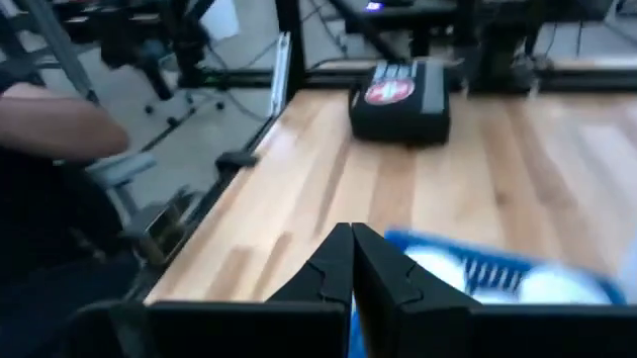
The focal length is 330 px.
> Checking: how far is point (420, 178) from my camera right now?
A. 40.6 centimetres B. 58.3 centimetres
A
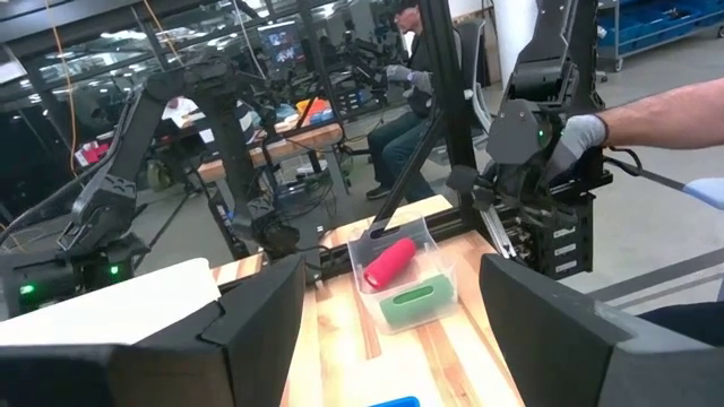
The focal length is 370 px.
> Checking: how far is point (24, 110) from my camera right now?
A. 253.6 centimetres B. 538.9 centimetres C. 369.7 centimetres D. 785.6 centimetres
C
